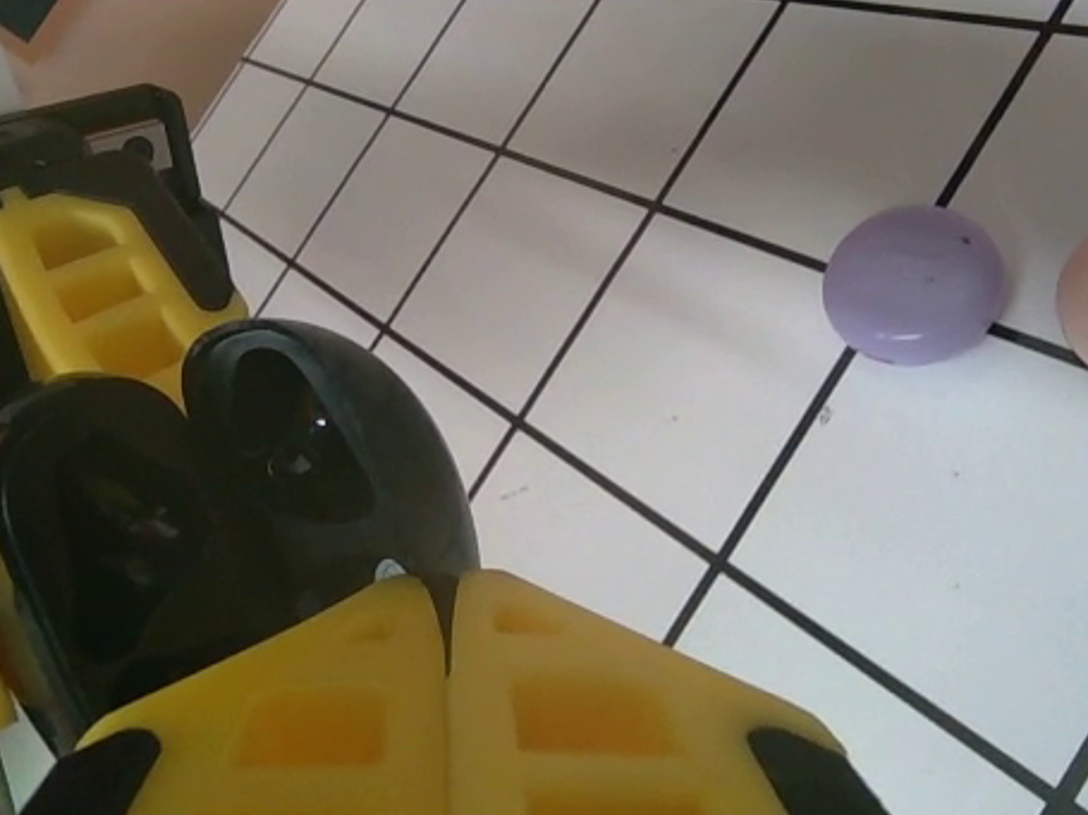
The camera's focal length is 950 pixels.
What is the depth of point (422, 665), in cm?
7.2
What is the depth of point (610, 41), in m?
0.433
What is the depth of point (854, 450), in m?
0.279
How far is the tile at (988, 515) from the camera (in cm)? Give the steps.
Real span ≈ 9.5 cm
Edge pixels: (892, 672), (1079, 369)
Span in the image = sqrt((1079 - 892)^2 + (672 - 369)^2) = 356 px
Distance from the camera = focal length * real span / span in the image = 950 * 9.5 / 356 = 25.4 cm
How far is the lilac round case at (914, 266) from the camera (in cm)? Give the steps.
Real span ≈ 4.8 cm
Edge pixels: (914, 206), (914, 364)
Span in the image = 364 - 206 = 158 px
Distance from the camera = focal length * real span / span in the image = 950 * 4.8 / 158 = 28.9 cm
